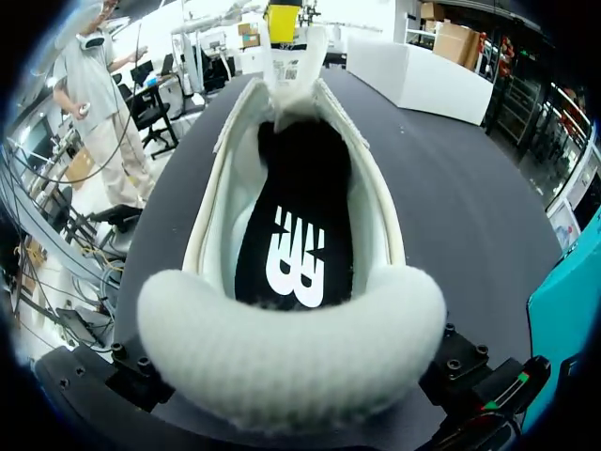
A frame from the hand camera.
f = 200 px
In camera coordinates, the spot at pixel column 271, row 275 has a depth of 9.4 centimeters.
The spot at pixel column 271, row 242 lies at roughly 10.5 centimeters from the camera.
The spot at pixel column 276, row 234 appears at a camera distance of 10.9 centimeters.
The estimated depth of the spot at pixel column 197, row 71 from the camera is 129.9 centimeters.
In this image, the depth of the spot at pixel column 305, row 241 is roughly 10.7 centimeters.
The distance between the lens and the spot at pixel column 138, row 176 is 102.1 centimeters.
